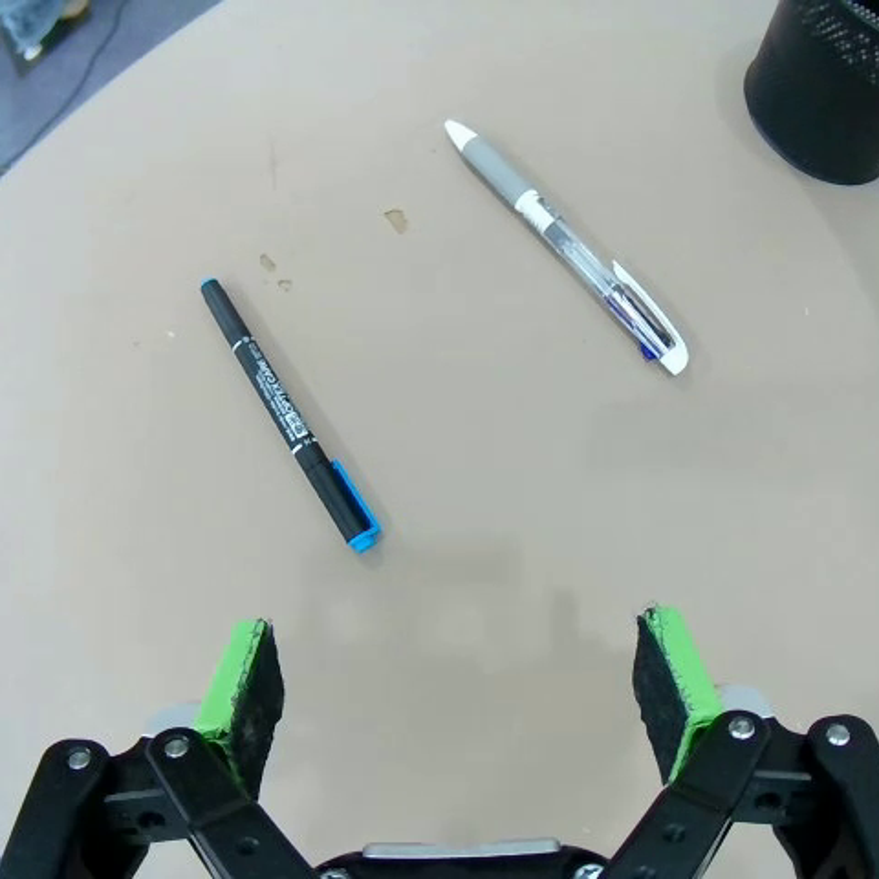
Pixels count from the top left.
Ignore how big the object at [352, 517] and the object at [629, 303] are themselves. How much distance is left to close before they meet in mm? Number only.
114
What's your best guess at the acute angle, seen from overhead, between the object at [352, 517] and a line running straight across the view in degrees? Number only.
57
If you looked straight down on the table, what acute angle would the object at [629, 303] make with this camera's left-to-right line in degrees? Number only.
52
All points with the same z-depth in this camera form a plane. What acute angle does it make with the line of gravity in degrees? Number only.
79
